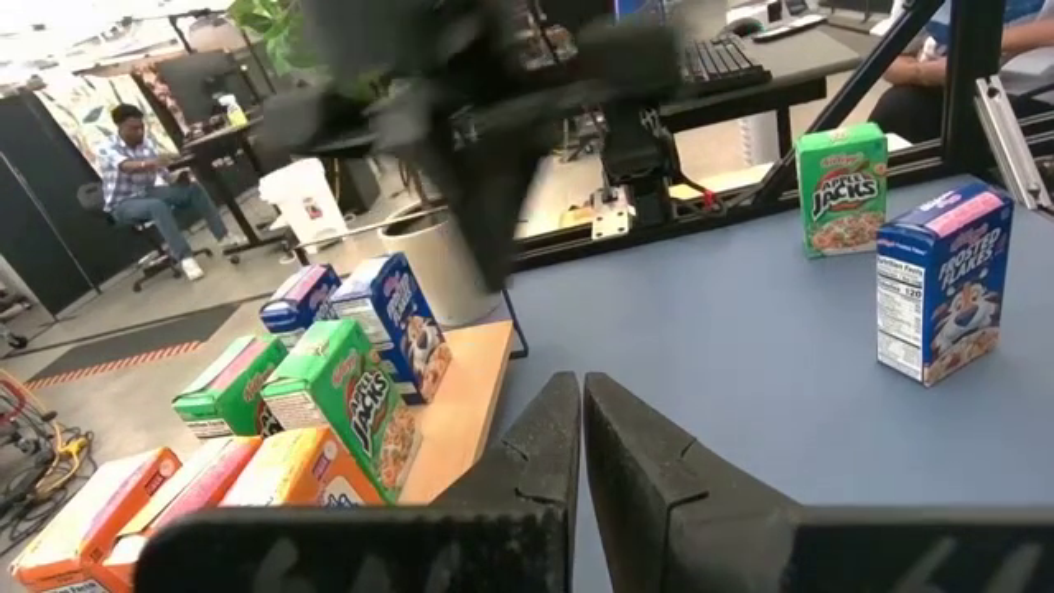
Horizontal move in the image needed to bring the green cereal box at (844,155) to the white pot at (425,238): left.
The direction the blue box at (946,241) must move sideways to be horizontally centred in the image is left.
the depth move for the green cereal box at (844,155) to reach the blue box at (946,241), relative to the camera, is closer
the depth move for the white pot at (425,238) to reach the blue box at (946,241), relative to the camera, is closer
